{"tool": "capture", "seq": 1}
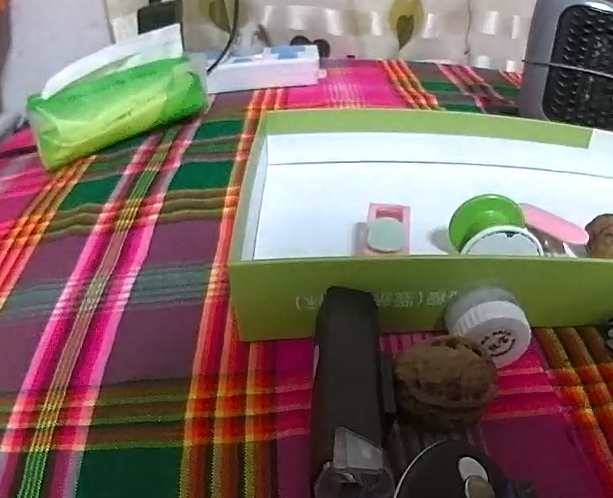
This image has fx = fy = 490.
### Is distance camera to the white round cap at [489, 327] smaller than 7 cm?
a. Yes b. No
b

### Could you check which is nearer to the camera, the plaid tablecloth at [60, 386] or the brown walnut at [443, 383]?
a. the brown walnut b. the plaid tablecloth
a

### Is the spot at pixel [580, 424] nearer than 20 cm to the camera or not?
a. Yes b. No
a

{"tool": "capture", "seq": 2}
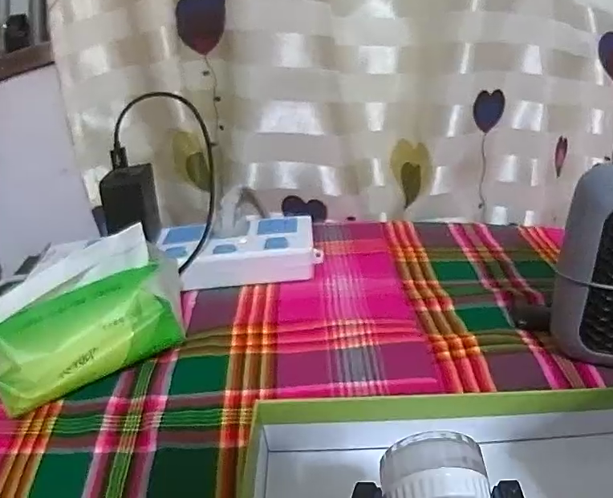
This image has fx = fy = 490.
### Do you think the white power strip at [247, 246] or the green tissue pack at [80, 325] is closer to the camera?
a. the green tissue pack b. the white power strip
a

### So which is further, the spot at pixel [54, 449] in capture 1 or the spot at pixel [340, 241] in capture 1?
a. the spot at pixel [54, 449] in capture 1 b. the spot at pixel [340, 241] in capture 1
b

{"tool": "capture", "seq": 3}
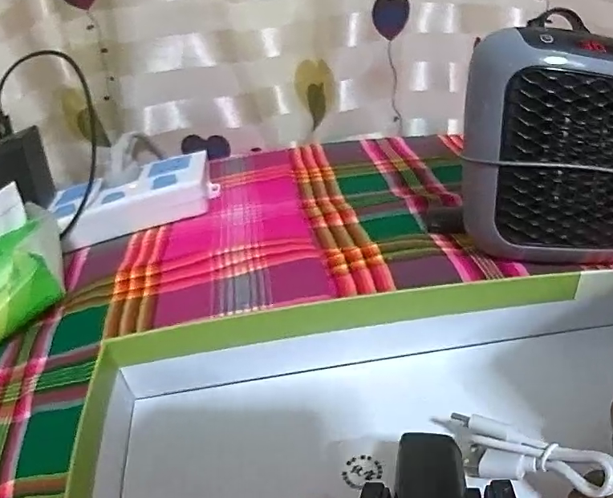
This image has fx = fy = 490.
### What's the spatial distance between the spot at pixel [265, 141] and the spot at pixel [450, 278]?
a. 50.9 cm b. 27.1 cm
b

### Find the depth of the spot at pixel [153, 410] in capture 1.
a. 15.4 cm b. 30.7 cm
a

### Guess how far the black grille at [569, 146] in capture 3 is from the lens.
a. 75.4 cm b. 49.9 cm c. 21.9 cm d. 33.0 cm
c

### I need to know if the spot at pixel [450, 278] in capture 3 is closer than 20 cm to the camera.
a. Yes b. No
b

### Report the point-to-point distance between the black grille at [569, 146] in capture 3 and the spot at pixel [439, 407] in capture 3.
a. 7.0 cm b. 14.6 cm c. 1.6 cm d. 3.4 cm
b

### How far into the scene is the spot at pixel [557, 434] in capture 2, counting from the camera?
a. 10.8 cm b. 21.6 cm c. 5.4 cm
b

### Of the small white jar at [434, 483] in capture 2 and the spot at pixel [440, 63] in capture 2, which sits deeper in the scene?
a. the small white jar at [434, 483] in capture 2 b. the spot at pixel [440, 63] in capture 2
b

